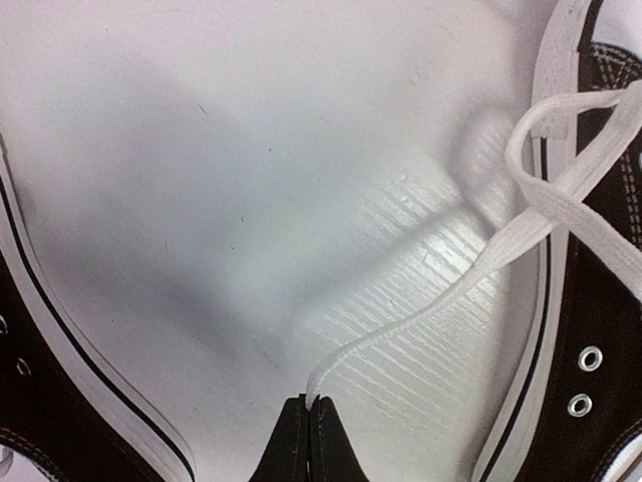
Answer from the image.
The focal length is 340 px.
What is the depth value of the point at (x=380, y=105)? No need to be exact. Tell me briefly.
Maybe 4in.
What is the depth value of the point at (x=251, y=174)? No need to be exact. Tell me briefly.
Maybe 4in.
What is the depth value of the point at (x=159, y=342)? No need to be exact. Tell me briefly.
Maybe 5in.
